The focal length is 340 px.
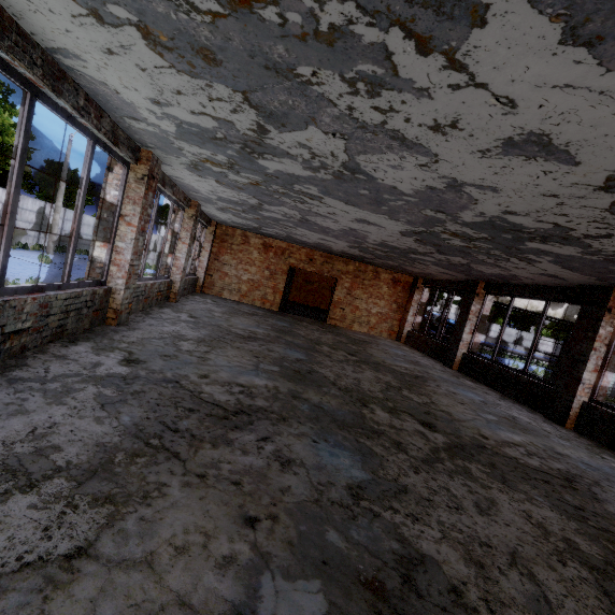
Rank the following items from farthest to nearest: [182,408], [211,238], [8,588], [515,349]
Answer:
1. [515,349]
2. [211,238]
3. [182,408]
4. [8,588]

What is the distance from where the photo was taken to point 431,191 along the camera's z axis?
14.9ft

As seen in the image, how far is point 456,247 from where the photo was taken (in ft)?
25.0

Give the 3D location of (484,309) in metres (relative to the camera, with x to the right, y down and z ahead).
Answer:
(6.07, 0.07, 12.11)

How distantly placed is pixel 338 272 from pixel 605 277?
10.6m

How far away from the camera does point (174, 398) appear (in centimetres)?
390

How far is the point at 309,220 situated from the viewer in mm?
8912

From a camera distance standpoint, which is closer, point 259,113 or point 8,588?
point 8,588

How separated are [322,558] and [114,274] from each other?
577cm

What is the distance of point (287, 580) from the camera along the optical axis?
195 centimetres

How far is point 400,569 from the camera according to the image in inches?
89.8

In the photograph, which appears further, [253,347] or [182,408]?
[253,347]

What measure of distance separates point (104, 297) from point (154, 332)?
3.54 feet

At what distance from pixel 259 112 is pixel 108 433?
131 inches

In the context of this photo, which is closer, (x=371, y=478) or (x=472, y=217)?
(x=371, y=478)

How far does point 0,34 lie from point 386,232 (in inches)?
264

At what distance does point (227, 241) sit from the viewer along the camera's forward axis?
15584 millimetres

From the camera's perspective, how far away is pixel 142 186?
6.03 metres

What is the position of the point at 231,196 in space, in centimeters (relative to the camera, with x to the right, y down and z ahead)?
(-184, -266, 824)

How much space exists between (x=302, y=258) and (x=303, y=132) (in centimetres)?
1245

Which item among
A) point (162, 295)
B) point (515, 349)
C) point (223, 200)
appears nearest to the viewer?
point (223, 200)

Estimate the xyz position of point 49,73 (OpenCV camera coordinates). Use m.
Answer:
(-2.60, -2.35, 3.41)

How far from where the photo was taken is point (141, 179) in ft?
19.7
